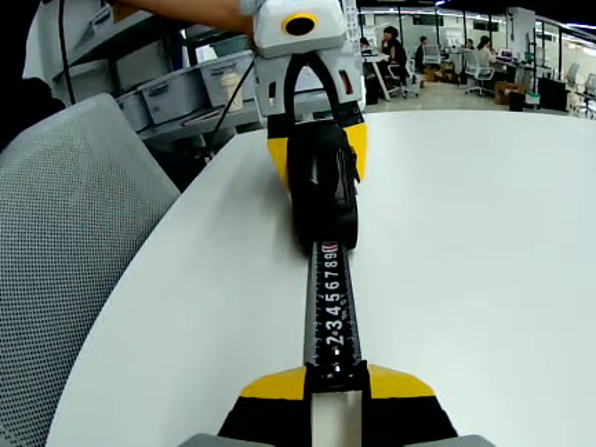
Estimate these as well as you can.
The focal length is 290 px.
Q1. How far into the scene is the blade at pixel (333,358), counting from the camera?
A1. roughly 12.5 centimeters

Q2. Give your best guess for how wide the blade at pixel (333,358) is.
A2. roughly 2.4 centimeters

